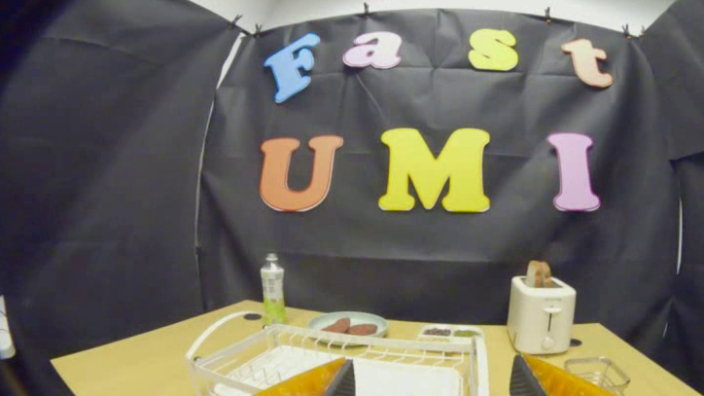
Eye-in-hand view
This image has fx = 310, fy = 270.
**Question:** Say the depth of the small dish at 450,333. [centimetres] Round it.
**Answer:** about 66 centimetres

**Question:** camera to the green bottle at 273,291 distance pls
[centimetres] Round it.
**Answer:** about 75 centimetres

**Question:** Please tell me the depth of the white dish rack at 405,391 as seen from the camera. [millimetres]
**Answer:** about 379 millimetres

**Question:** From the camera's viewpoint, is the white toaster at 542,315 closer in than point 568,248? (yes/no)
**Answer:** yes

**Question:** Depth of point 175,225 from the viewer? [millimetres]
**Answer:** about 1013 millimetres

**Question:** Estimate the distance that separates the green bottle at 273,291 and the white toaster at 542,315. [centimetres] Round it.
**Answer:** about 63 centimetres

